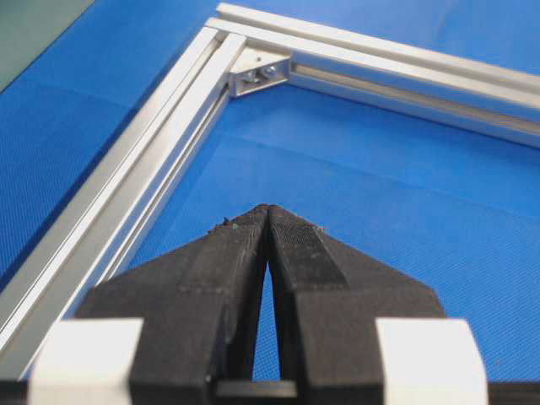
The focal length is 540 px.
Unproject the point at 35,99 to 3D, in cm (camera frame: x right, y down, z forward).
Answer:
(-13.4, -5.9, 31.9)

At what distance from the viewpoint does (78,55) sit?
34.7cm

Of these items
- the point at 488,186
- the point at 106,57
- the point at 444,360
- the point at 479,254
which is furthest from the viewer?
the point at 106,57

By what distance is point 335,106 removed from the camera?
0.33 m

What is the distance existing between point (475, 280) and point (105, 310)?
225 millimetres

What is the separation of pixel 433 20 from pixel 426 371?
0.38 metres

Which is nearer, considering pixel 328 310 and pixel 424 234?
pixel 328 310

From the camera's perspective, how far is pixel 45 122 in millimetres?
307

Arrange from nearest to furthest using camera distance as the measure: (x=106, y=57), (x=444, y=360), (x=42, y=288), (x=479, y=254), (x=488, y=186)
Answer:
(x=444, y=360)
(x=42, y=288)
(x=479, y=254)
(x=488, y=186)
(x=106, y=57)

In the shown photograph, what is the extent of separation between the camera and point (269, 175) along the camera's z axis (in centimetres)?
29.0

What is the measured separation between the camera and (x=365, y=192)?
11.32 inches

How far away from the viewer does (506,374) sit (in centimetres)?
22.9

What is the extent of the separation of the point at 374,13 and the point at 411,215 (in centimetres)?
18.3

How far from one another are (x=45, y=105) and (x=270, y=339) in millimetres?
195

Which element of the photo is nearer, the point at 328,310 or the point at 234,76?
the point at 328,310

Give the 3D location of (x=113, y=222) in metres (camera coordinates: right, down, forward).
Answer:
(-0.061, 0.010, 0.224)

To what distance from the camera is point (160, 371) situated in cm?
6.1

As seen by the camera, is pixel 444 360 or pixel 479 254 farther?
pixel 479 254

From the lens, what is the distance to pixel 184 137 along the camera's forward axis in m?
0.27

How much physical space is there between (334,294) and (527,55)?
0.36m

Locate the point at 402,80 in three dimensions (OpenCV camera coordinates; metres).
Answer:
(0.082, -0.068, 0.309)

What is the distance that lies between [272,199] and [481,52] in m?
0.20

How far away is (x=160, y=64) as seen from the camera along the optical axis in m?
0.34
